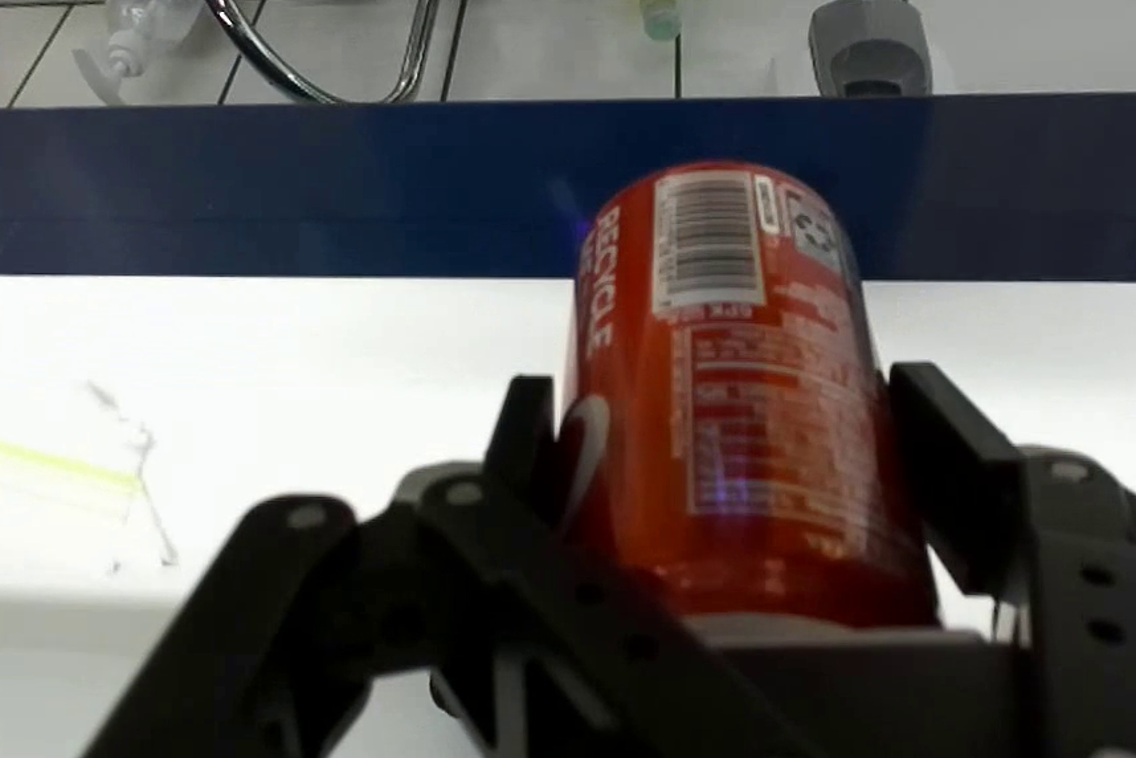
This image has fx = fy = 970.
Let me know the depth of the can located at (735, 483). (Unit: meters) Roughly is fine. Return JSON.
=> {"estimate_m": 0.13}
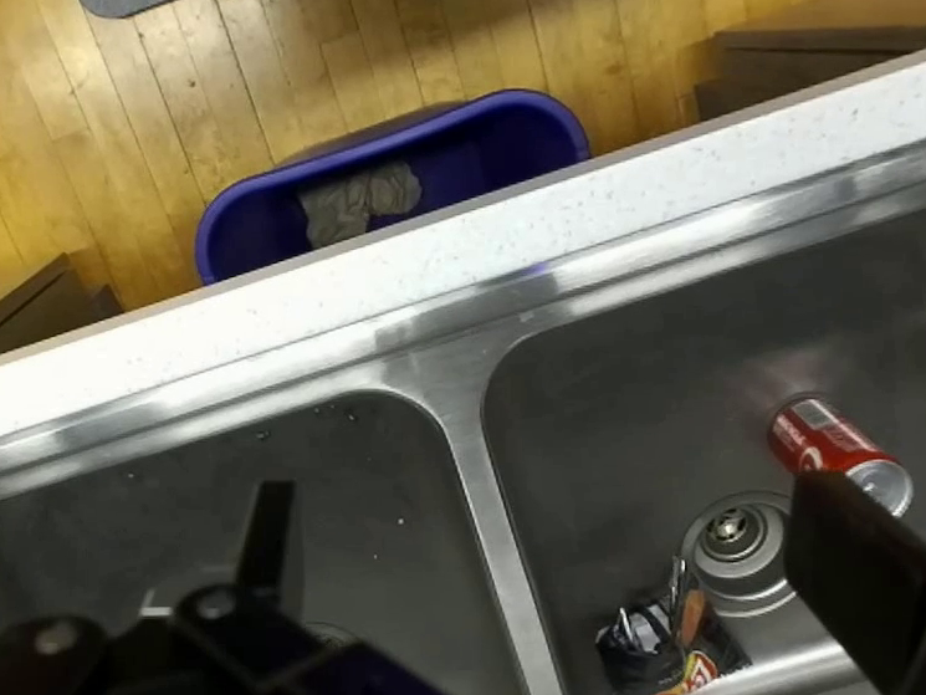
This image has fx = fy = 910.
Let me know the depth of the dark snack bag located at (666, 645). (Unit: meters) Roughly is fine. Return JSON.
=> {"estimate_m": 0.70}
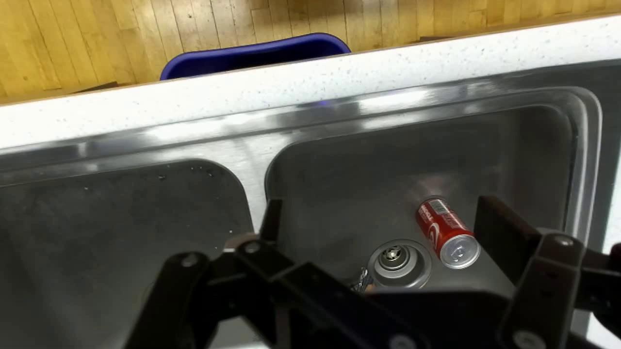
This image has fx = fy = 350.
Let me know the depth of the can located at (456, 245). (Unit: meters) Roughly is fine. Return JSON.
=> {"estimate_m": 0.47}
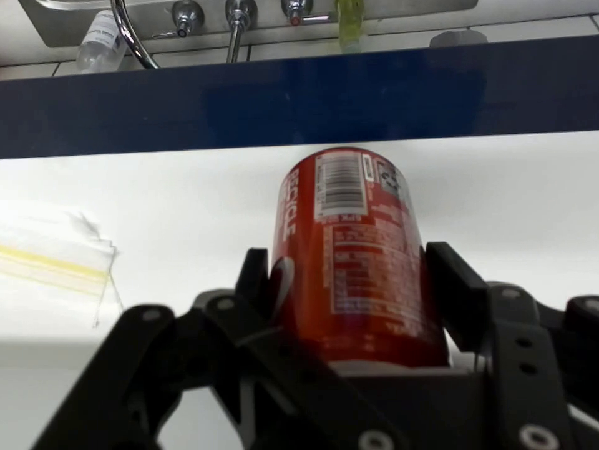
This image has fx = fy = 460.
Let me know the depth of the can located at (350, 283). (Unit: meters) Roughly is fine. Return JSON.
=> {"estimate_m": 0.13}
